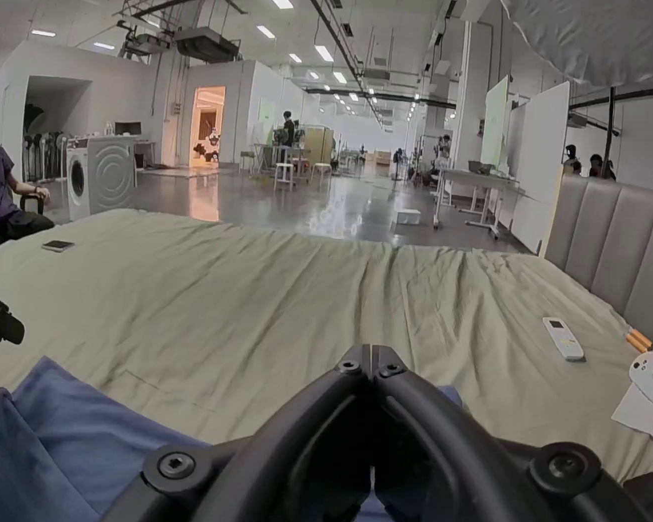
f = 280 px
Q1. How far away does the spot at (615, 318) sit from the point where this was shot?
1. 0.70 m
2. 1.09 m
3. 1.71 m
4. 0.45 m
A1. 4

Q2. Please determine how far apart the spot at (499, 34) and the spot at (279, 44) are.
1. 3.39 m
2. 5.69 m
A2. 2

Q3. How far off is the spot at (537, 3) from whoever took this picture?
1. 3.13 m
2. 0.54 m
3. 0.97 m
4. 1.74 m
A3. 2

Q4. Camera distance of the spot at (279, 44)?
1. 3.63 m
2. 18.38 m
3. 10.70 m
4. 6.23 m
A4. 4

